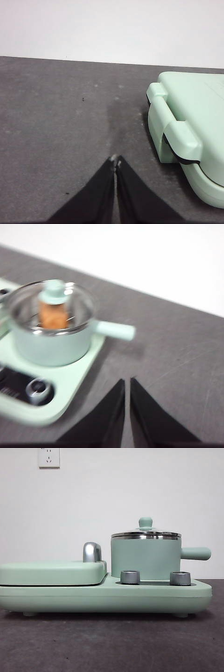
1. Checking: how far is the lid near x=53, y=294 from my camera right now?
372mm
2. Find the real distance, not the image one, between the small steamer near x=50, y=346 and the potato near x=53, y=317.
58mm
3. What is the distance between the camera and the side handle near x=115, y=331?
420mm
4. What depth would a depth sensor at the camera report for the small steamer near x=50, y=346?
366mm
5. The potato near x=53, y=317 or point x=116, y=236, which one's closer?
The potato near x=53, y=317
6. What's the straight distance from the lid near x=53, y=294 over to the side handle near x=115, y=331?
133mm
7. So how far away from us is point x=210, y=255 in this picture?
646mm
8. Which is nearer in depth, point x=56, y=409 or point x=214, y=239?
Point x=56, y=409
